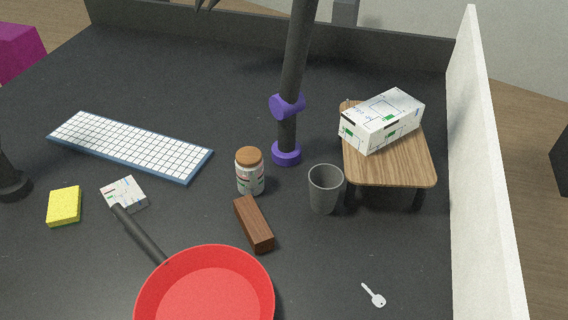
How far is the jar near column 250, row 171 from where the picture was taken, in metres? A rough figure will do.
0.83 metres
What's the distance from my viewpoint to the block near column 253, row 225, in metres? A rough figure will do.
0.79 metres
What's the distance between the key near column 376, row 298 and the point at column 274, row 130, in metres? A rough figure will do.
0.52 metres
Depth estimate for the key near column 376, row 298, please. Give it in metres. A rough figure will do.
0.72 metres
